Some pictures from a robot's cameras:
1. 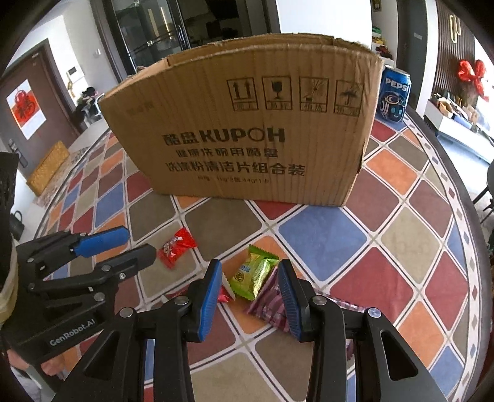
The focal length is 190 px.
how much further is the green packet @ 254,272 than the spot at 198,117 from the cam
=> It's 0.9 in deeper.
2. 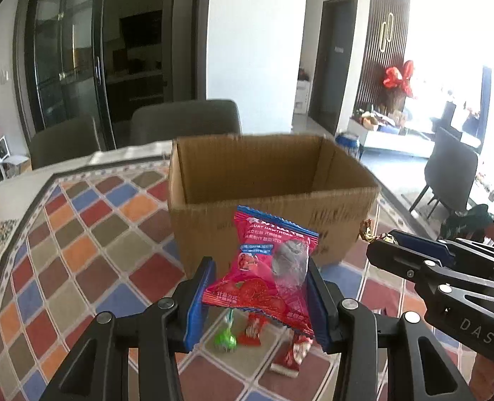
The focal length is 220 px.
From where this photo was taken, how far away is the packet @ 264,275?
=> Close to 3.8 in.
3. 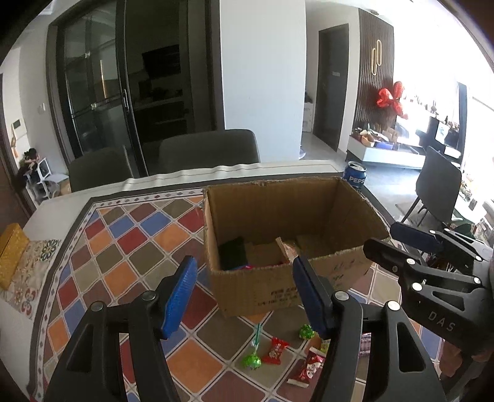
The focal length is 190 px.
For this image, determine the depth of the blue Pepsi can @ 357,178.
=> Depth: 16.6 in.
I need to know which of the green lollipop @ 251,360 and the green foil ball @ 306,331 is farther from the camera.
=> The green foil ball, by depth.
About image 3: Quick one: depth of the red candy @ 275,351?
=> Roughly 8.3 in.
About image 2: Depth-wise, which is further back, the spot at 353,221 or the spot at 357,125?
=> The farther one is the spot at 357,125.
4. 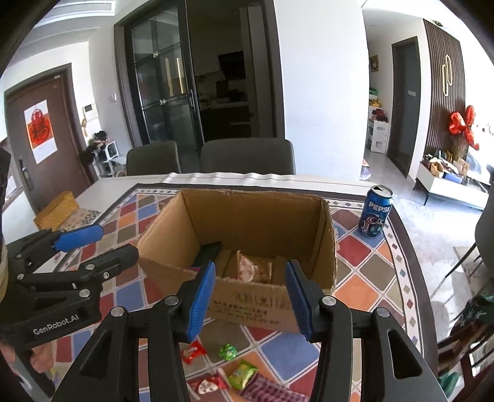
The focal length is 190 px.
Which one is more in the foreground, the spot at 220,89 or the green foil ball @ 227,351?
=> The green foil ball @ 227,351, I think.
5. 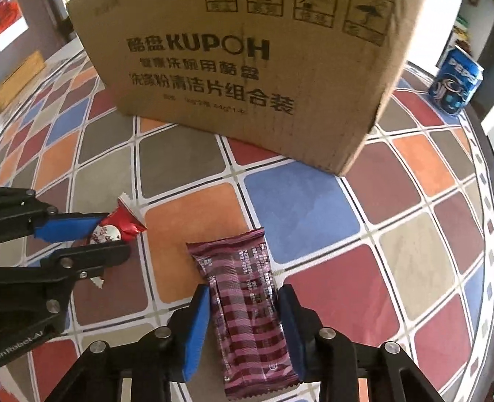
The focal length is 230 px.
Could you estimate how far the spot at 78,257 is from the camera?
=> Around 3.6 in.
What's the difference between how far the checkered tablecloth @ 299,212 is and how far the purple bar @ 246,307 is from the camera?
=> The checkered tablecloth @ 299,212 is 1.7 in farther back.
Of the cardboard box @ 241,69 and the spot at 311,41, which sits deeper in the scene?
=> The cardboard box @ 241,69 is the farther one.
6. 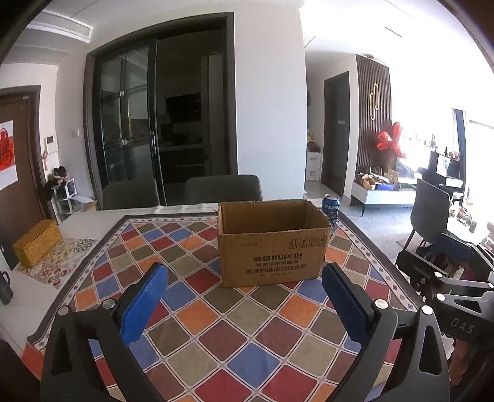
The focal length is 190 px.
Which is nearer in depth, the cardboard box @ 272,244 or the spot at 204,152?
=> The cardboard box @ 272,244, I think.
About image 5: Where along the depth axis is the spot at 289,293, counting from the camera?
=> Around 3.9 in.
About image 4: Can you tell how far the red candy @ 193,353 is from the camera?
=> 8.4 in.
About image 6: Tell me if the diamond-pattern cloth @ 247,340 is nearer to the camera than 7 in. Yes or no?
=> No.
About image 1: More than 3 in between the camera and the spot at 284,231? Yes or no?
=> Yes.
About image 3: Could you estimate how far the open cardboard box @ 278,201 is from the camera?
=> Roughly 12.2 in from the viewpoint.
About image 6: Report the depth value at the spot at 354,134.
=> That's 89.8 in.
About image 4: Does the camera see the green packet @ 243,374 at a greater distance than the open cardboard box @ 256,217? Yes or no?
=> No.
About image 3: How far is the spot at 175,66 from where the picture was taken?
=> About 92.8 in from the camera.
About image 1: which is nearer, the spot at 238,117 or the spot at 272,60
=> The closer one is the spot at 272,60.
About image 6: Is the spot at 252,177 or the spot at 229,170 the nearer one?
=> The spot at 252,177 is in front.
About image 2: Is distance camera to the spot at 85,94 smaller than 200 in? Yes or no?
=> Yes.
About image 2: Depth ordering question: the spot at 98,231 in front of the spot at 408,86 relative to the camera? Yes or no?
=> Yes.
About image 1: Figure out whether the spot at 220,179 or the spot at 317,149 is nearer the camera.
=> I'd say the spot at 317,149.
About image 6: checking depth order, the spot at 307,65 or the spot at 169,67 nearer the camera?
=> The spot at 169,67, by the look of it.
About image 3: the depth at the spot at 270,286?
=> The spot at 270,286 sits about 7.8 in away.
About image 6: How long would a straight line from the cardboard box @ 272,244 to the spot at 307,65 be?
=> Around 149.2 in, point to point.
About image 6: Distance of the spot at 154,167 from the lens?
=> Depth: 63.7 in.
